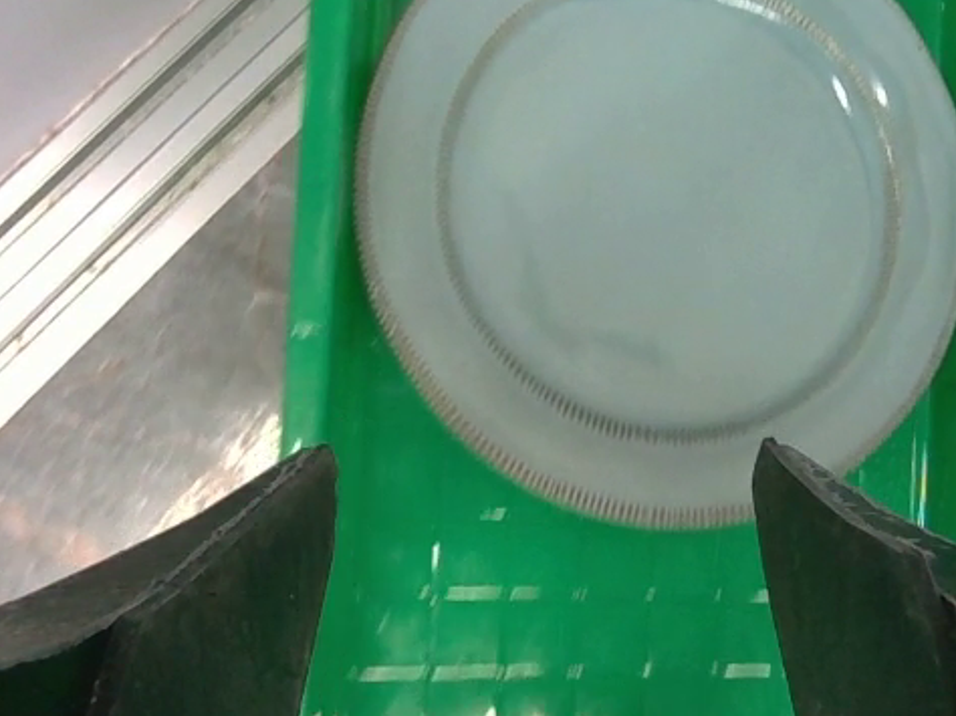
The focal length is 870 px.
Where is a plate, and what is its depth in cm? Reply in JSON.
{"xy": [666, 180], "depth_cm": 30.7}
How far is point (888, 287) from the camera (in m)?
0.32
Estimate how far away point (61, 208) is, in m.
0.31
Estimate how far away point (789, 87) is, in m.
0.32
